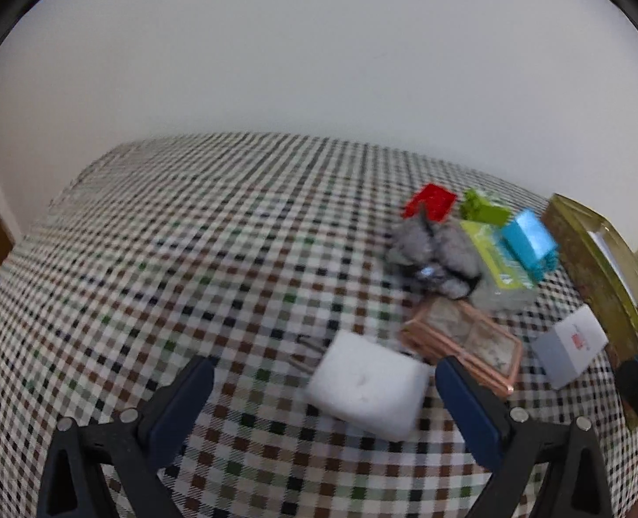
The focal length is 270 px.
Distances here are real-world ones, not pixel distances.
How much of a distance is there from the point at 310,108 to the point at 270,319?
338 millimetres

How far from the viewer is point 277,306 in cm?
15.9

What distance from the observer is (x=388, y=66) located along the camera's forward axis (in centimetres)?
29.5

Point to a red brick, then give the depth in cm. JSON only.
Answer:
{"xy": [432, 202], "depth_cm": 22.2}

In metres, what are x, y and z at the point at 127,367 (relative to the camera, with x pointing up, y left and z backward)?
(-0.061, 0.114, -0.119)

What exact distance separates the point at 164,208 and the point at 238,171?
0.091 metres

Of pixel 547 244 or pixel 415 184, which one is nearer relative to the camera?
pixel 547 244

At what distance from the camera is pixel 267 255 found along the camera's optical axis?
189mm

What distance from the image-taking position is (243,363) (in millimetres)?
131

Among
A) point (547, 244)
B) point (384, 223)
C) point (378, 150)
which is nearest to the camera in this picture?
point (547, 244)

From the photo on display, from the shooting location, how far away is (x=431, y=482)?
3.44 inches

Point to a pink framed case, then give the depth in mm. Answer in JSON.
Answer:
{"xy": [463, 344], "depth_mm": 121}

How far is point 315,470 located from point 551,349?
0.166 metres

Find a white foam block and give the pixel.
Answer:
(369, 388)

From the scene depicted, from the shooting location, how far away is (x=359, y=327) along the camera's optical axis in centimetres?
15.2

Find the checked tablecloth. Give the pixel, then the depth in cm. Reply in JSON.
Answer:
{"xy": [200, 267], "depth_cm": 17.7}

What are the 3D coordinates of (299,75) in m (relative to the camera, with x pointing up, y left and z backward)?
(0.270, 0.032, -0.327)

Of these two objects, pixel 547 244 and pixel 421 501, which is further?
pixel 547 244

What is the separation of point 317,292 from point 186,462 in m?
0.126

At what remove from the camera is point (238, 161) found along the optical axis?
294mm

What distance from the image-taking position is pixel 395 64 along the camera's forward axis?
289mm
